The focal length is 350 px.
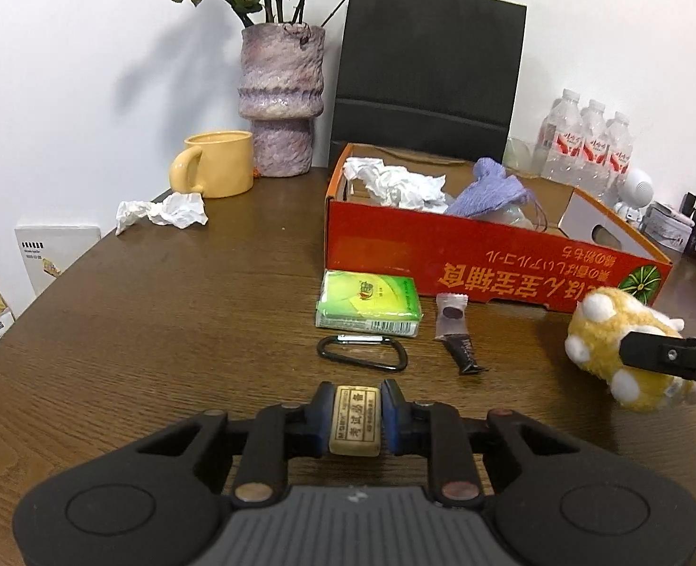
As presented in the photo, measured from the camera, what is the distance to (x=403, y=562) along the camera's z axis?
0.04 meters

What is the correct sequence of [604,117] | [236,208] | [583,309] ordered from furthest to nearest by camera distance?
[604,117]
[236,208]
[583,309]

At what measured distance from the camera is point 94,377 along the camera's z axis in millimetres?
175

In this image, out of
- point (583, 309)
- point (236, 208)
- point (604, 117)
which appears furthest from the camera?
point (604, 117)

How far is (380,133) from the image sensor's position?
0.47 metres

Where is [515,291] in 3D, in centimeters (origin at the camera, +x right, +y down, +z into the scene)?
(13.4, 0.6, 26.2)

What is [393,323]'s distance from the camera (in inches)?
8.75

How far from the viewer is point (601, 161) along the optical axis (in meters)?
0.50

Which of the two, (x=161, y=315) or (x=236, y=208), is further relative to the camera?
(x=236, y=208)

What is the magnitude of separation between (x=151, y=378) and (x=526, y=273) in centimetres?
27.4

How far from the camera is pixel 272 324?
234mm

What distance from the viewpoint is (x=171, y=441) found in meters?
0.08

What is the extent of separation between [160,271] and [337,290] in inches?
6.46

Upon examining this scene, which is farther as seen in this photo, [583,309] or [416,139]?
[416,139]

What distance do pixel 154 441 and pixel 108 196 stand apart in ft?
2.69

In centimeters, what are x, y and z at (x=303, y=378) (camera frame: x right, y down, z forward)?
(-2.6, 5.4, 19.7)

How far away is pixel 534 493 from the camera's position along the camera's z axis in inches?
2.00

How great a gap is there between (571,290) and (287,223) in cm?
28.9

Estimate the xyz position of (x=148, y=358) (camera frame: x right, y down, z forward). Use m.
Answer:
(-0.127, 0.046, 0.196)

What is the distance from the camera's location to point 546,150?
0.52 meters

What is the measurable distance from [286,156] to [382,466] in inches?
18.37

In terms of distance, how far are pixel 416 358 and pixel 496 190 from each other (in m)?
0.14

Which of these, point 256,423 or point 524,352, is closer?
point 256,423
